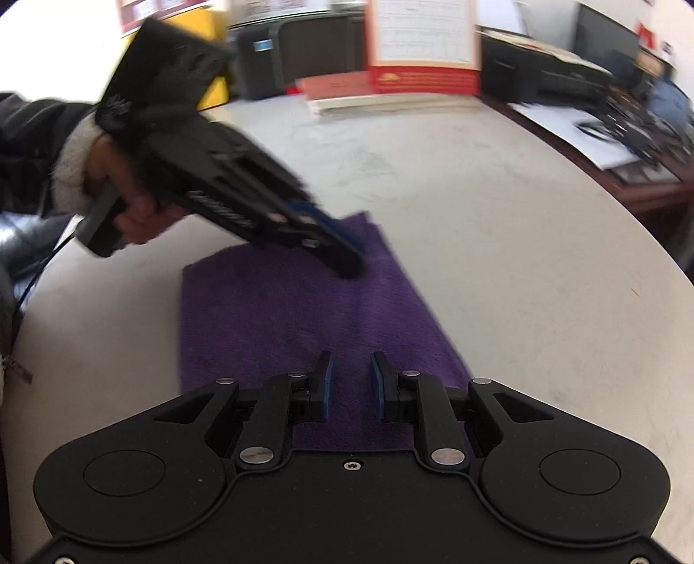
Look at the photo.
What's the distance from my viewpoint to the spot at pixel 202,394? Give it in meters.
Around 0.079 m
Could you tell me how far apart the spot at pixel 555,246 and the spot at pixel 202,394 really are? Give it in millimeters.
Around 275 mm
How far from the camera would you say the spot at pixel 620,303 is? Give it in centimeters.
Around 19.5 cm
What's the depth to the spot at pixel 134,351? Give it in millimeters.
Around 186 mm
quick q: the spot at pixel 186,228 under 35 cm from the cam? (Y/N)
Y
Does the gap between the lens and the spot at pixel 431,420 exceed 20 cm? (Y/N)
N
